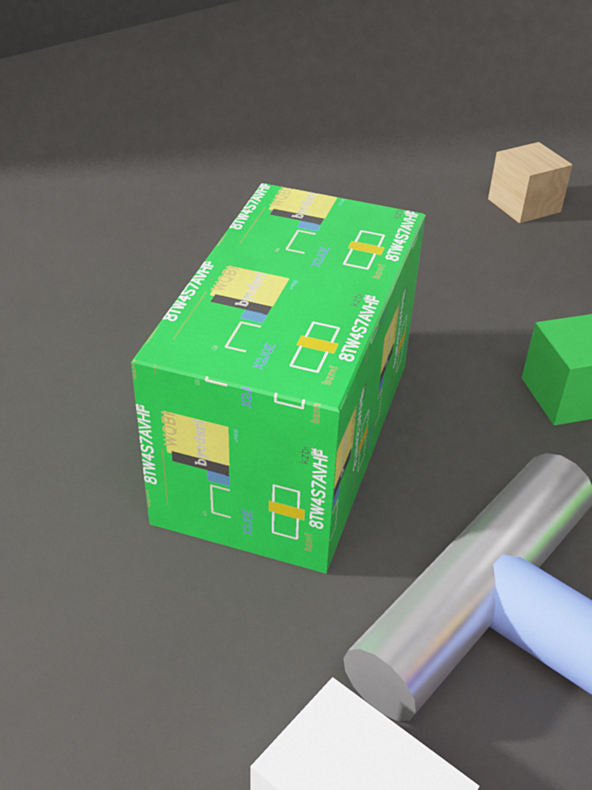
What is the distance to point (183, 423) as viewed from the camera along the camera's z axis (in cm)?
30.0

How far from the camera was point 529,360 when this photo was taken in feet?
1.308

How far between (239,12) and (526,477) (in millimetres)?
531

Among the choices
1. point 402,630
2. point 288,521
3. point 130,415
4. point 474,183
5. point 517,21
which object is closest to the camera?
point 402,630

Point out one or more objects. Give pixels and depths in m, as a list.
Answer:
- block (529, 182): 0.491 m
- box (278, 374): 0.286 m

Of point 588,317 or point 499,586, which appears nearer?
point 499,586

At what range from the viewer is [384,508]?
350 mm

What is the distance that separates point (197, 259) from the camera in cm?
47.1

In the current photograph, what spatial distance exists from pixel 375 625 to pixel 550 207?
304 millimetres

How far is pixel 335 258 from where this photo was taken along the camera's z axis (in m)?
0.335

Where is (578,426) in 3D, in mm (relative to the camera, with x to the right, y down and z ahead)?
(116, 13, 387)

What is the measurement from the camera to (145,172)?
0.537 meters

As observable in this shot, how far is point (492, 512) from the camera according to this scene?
31.8cm

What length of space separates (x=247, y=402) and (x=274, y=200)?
0.111 m

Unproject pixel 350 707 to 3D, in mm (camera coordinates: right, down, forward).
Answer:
(15, 87, 263)

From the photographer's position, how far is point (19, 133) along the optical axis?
568 mm

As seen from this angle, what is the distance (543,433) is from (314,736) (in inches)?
6.99
